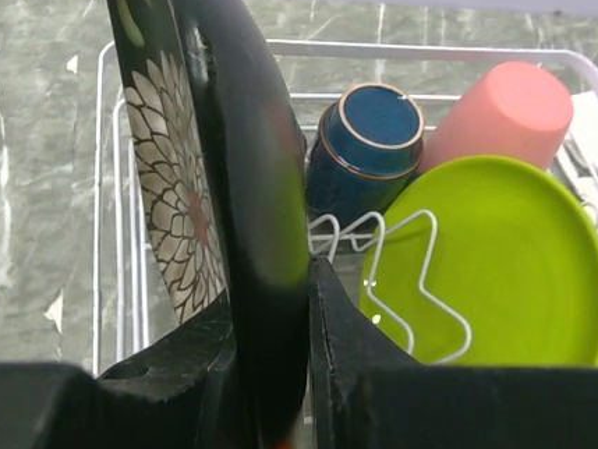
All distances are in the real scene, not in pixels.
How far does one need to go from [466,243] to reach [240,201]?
226mm

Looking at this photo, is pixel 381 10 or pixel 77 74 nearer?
pixel 77 74

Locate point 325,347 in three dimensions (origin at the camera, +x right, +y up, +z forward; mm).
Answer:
(4, -19, 86)

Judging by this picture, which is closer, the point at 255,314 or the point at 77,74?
the point at 255,314

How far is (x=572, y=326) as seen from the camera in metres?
0.25

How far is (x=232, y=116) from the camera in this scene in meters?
0.09

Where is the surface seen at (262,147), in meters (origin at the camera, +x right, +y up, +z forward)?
(-0.007, 0.015, 0.104)

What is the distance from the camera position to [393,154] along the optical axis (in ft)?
0.99

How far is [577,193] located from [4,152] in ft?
1.42

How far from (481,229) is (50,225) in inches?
10.34

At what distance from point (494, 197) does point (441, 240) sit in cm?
3.8

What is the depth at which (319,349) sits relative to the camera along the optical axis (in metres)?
0.09

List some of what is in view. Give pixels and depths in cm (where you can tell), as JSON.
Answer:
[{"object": "dark navy cup", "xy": [365, 144], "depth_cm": 29.8}, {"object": "black floral square plate", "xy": [193, 151]}, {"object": "white wire dish rack", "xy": [437, 53]}, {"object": "salmon cup", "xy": [499, 109], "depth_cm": 29.6}, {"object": "lime green plate", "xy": [506, 264], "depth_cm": 28.1}]

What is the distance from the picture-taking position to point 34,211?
1.160 feet

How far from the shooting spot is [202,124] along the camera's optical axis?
0.09 metres

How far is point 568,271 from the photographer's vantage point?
0.841 feet

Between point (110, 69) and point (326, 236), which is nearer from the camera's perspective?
point (326, 236)

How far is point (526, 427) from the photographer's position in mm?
32
